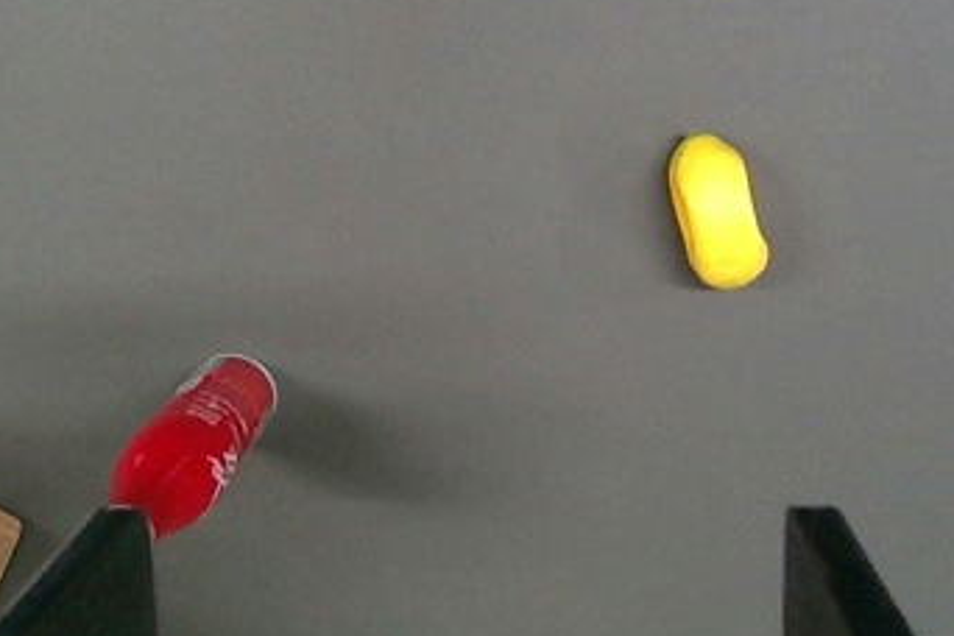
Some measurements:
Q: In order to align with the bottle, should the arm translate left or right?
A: Left.
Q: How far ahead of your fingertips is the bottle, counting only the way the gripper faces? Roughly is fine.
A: 33 cm.
